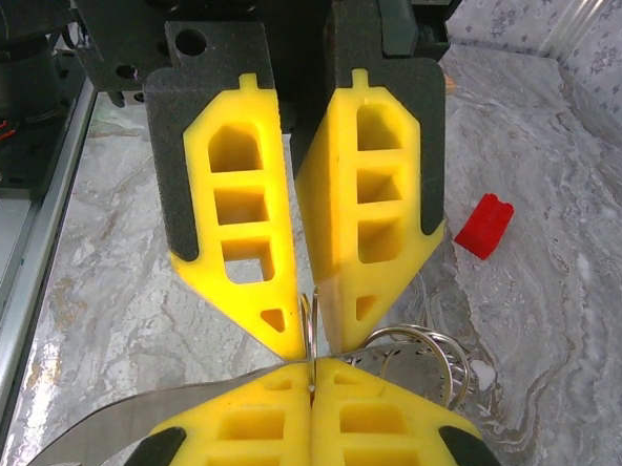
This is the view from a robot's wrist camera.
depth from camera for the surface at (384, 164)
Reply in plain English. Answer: That's 3.6 in.
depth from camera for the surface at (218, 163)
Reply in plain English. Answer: That's 3.6 in.
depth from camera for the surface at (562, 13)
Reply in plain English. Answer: That's 27.6 in.
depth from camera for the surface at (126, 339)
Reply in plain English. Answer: That's 9.9 in.
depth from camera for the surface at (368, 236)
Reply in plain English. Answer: That's 4.0 in.
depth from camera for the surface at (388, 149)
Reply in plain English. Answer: That's 3.6 in.
